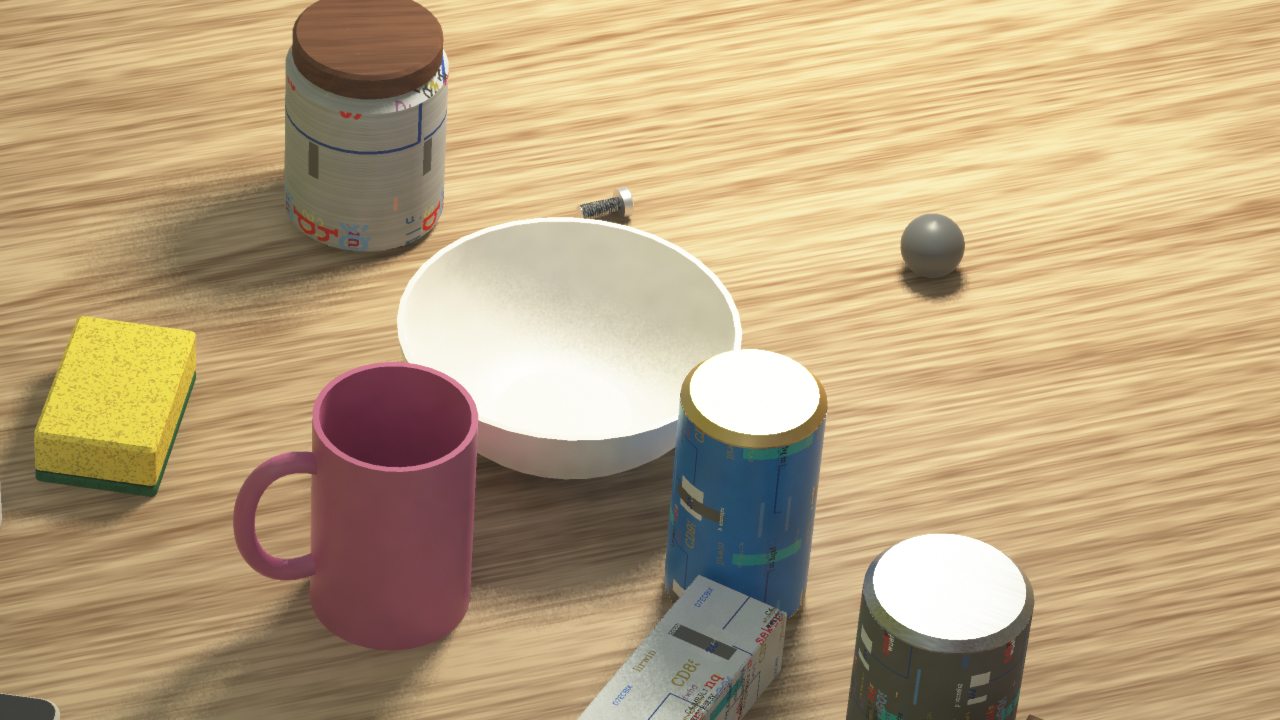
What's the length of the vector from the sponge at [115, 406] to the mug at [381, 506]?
0.19m
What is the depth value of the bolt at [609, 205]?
2.24m
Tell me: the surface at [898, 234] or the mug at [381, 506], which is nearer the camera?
the mug at [381, 506]
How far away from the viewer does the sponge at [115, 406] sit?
2.07m
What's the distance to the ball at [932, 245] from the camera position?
2.20m
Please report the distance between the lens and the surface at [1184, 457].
2.13m
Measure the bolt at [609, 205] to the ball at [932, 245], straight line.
0.17m
